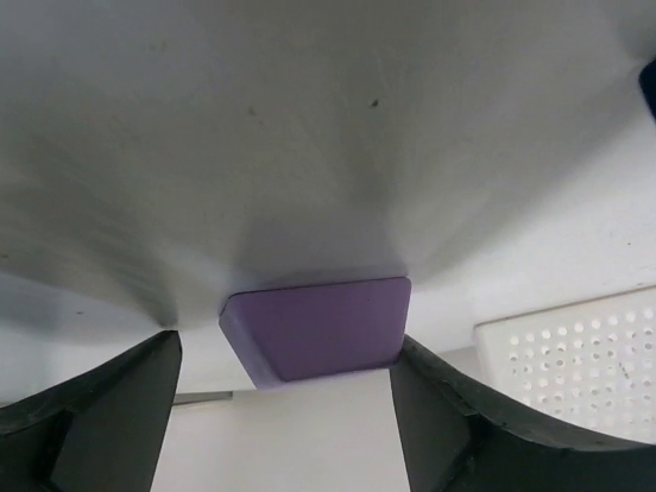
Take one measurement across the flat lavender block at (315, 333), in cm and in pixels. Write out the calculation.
Actual size ≈ 4.8 cm
Endpoints: (229, 342), (404, 324)
Size in pixels = √((404 − 229)² + (342 − 324)²) = 176 px
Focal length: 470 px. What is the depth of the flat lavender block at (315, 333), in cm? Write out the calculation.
Depth = focal length × actual size ÷ size in pixels = 470 × 4.8 ÷ 176 = 12.8 cm
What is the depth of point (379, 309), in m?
0.126
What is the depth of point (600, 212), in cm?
10.7
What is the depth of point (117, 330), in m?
0.137
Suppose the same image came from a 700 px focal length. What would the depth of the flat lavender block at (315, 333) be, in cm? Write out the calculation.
Depth = focal length × actual size ÷ size in pixels = 700 × 4.8 ÷ 176 = 19.1 cm
